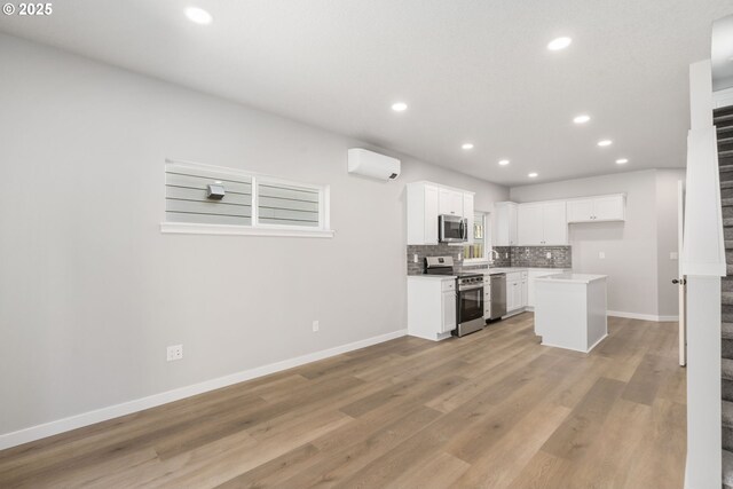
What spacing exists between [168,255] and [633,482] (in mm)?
3479

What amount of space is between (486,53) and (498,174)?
428 centimetres

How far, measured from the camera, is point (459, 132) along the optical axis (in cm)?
414

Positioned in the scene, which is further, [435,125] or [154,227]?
[435,125]

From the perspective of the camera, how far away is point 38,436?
7.52ft

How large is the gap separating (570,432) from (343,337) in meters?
2.49

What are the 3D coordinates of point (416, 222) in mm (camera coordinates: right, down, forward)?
(729, -318, 4961)

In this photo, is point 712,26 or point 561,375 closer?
point 712,26

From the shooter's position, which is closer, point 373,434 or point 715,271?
point 715,271

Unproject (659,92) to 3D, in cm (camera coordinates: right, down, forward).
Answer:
(263, -137, 305)

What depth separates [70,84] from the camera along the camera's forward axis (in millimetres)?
2453

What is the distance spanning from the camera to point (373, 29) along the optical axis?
2209 mm

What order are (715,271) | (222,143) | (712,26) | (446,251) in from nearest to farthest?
(715,271)
(712,26)
(222,143)
(446,251)

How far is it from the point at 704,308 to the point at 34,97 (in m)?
4.09

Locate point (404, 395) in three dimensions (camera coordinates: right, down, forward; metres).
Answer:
(0.33, 1.31, 2.94)

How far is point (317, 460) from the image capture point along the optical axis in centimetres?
204

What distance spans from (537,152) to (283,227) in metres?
3.86

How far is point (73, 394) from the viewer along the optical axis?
2.43m

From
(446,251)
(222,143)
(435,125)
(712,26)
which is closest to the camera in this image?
(712,26)

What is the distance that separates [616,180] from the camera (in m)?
6.27

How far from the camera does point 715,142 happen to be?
1640 mm

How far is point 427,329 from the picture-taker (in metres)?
4.77

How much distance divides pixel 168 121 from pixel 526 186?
22.6ft
